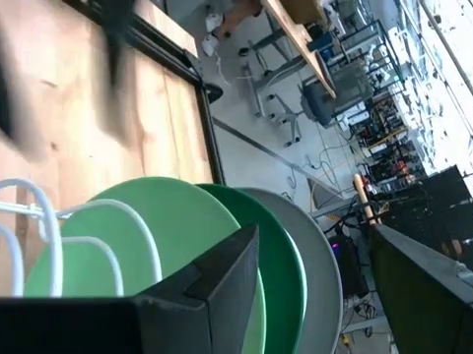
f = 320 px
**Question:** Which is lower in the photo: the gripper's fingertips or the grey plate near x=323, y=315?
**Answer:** The grey plate near x=323, y=315.

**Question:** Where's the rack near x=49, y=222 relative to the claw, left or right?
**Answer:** Left.

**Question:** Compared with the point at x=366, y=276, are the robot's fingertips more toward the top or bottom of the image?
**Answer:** Top.

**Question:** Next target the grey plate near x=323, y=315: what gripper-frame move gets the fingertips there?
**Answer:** 0.031 m right; 0.200 m down; 0.170 m forward.

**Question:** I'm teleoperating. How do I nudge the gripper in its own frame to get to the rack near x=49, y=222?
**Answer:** 0.147 m left; 0.032 m down; 0.066 m forward.

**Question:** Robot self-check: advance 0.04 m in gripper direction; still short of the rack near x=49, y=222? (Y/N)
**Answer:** Y.

